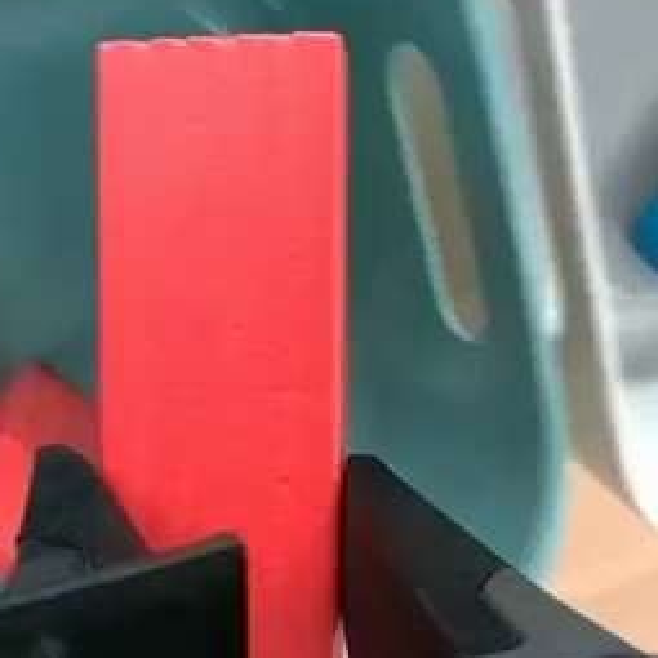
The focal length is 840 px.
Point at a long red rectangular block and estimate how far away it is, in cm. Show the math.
Position in the image: (223, 107)
Opposite edges: (101, 412), (341, 412)
Size in pixels = 341 - 101 = 240 px
Real size ~ 2.6 cm
Distance from the camera = focal length * real size / size in pixels = 840 * 2.6 / 240 = 9.1 cm
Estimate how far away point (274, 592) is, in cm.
9.1
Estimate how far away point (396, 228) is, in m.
0.15
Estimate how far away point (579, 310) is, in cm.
12.5
